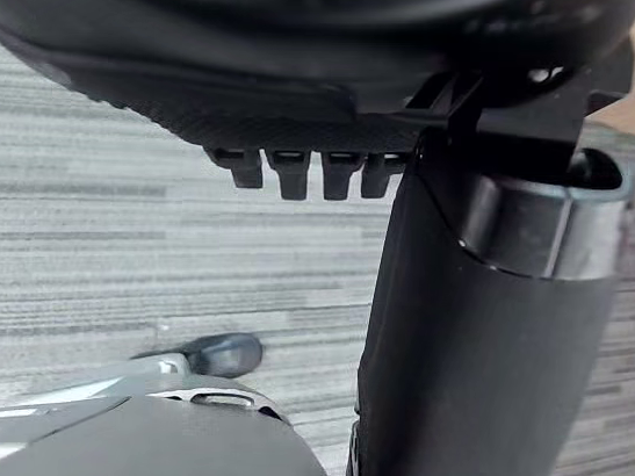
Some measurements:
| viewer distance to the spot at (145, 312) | 21.7 inches |
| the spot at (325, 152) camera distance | 4.2 inches |
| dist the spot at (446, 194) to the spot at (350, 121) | 1.4 inches |
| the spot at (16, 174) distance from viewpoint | 22.1 inches |
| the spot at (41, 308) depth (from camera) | 21.0 inches |
